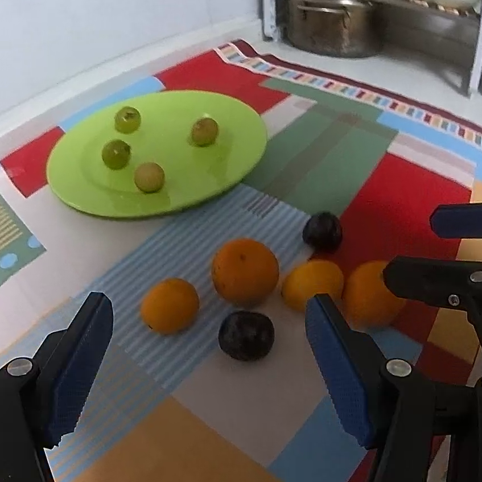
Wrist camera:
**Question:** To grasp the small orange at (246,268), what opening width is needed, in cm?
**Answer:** 4.0 cm.

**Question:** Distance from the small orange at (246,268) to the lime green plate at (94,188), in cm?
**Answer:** 17.2 cm.

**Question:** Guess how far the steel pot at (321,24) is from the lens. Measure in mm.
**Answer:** 512 mm.

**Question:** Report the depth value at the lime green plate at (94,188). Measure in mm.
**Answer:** 304 mm.

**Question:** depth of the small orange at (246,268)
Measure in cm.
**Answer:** 19.8 cm.

